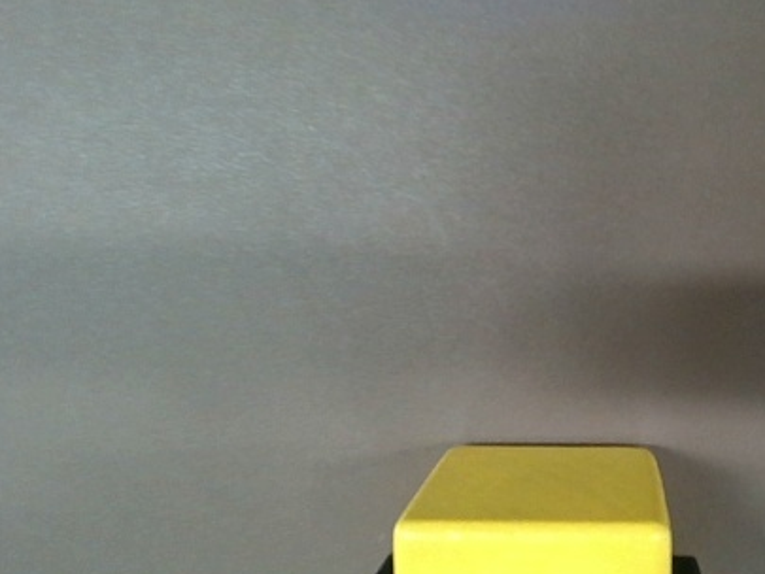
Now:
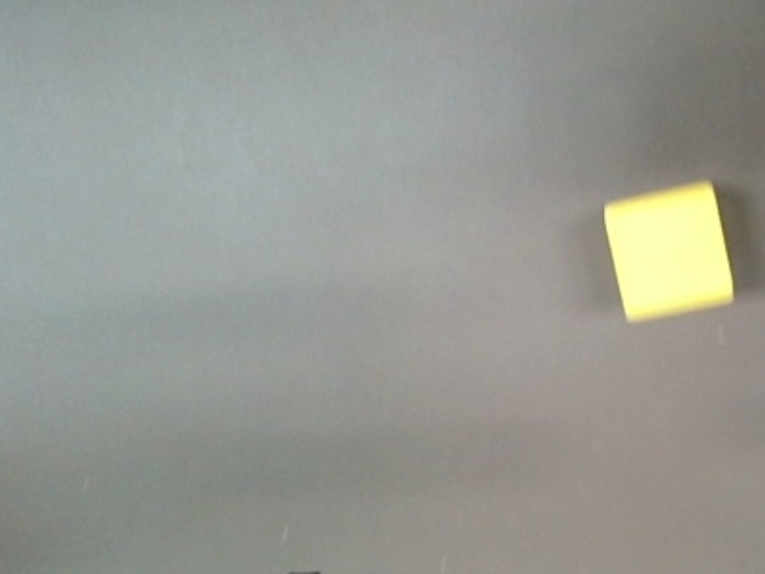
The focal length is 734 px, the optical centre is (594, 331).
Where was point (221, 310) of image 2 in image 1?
out of view
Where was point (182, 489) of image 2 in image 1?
out of view
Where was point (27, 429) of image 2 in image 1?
out of view
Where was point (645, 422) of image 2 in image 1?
out of view
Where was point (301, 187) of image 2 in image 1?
out of view
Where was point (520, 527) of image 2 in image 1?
out of view
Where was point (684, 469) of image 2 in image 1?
out of view
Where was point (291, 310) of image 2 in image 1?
out of view
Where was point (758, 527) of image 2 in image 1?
out of view
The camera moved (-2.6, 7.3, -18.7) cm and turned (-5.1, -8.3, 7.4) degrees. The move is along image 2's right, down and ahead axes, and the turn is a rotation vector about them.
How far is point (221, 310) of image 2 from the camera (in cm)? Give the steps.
Same point in image 1: out of view, so can't triangulate
Estimated depth ≈ 40.9 cm
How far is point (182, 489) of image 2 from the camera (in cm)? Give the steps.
Same point in image 1: out of view, so can't triangulate
Estimated depth ≈ 43.8 cm
